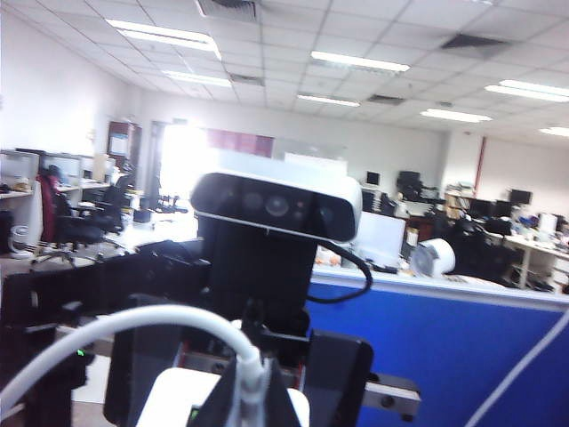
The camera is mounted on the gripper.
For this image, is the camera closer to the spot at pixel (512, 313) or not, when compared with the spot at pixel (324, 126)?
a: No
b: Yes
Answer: b
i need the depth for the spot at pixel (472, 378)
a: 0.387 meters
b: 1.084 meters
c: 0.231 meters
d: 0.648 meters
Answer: d
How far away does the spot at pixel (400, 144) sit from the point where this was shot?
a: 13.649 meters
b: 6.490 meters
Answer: b
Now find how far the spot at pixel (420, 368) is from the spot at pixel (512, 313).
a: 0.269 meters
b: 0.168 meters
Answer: b
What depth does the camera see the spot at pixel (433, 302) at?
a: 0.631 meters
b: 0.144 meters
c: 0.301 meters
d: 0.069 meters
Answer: a
